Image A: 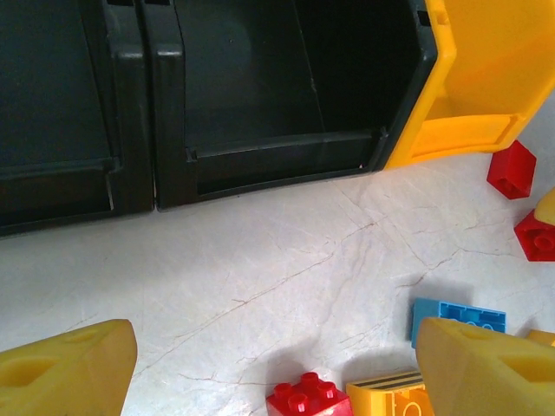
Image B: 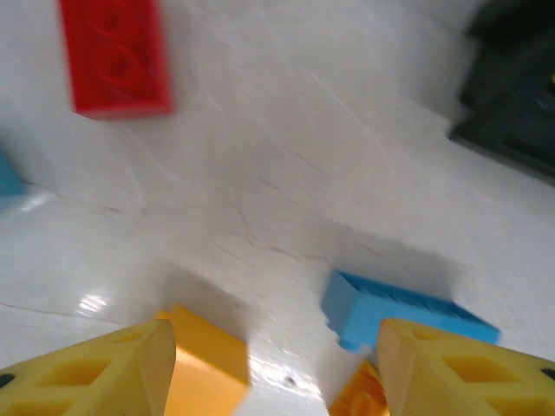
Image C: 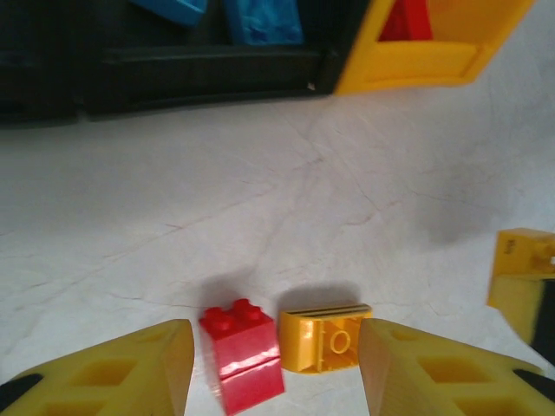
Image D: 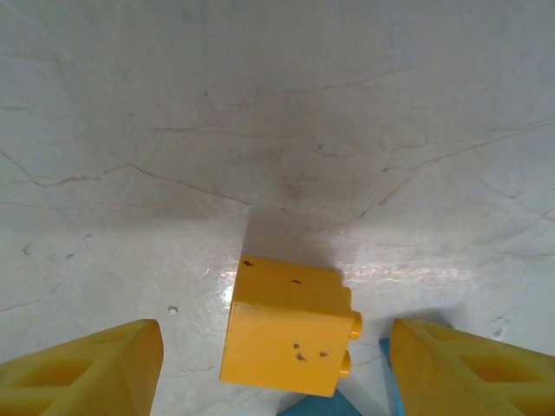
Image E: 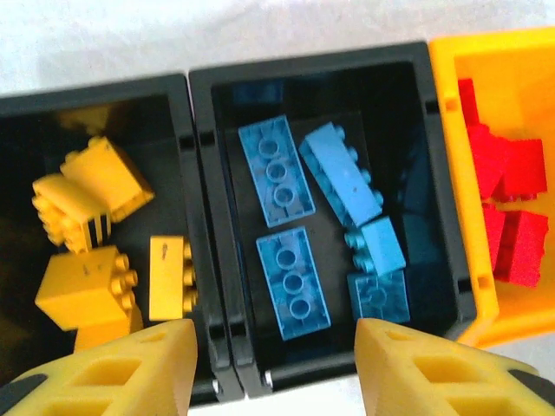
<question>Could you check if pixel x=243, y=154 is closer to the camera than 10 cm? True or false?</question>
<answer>False</answer>
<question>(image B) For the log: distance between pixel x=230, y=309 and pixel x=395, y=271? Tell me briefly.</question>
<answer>From pixel x=230, y=309 to pixel x=395, y=271 it is 7.8 cm.</answer>
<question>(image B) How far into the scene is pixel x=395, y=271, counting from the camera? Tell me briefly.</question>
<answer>The camera depth at pixel x=395, y=271 is 15.9 cm.</answer>
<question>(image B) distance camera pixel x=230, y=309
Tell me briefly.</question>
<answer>The distance from the camera to pixel x=230, y=309 is 15.2 cm.</answer>
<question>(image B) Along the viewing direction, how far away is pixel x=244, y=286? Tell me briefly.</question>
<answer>Looking through the camera, pixel x=244, y=286 is about 15.2 cm away.</answer>
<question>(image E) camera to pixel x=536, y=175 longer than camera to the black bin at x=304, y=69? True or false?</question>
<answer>True</answer>
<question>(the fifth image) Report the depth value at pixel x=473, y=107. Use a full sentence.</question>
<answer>From where the picture was taken, pixel x=473, y=107 is about 20.6 cm away.</answer>
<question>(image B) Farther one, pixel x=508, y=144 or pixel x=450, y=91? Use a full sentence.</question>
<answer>Between pixel x=450, y=91 and pixel x=508, y=144, the one that lies farther from the camera is pixel x=450, y=91.</answer>
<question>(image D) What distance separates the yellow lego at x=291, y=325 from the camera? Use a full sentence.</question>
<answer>Relative to the camera, the yellow lego at x=291, y=325 sits at a depth of 10.4 cm.</answer>
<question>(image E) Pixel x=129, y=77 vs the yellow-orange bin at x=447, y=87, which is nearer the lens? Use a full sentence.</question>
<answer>Comparing how far pixel x=129, y=77 and the yellow-orange bin at x=447, y=87 are from the camera, the nearer is the yellow-orange bin at x=447, y=87.</answer>
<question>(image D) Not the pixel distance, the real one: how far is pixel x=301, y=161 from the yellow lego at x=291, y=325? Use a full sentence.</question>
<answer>distance from pixel x=301, y=161 to the yellow lego at x=291, y=325 is roughly 5.5 cm</answer>
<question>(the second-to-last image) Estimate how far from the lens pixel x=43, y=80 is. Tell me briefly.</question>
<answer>The depth of pixel x=43, y=80 is 11.3 cm.</answer>
